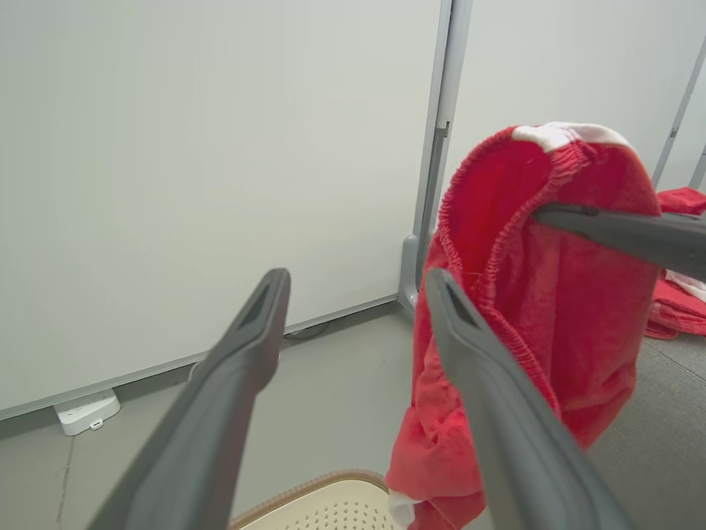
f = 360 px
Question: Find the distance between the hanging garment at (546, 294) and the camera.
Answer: About 17.9 centimetres from the camera.

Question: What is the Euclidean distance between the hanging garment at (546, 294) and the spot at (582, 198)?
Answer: Just about 5.0 centimetres.

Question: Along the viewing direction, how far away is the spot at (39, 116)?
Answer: Maybe 45.6 centimetres.

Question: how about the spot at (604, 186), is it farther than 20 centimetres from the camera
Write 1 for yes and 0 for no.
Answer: 0

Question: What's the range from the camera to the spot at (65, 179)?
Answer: Approximately 50.1 centimetres.

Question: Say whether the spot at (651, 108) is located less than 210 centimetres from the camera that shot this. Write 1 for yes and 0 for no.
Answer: 1

